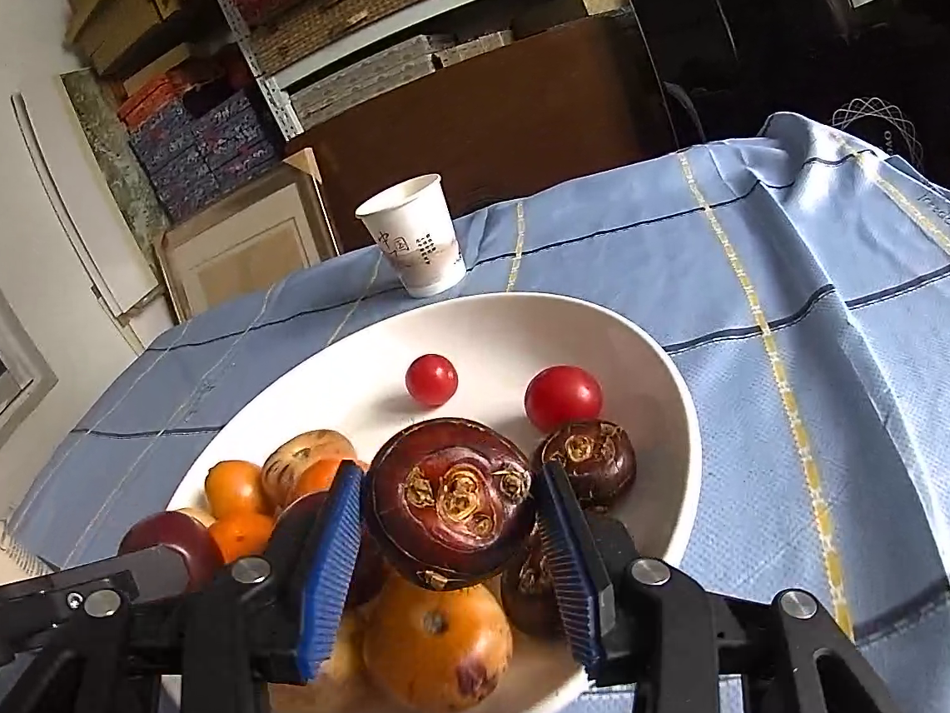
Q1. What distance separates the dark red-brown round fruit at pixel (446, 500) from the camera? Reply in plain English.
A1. Looks like 10.8 centimeters.

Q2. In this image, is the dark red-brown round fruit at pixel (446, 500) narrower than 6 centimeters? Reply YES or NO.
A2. YES

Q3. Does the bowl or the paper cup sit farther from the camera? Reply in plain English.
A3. The farther one is the paper cup.

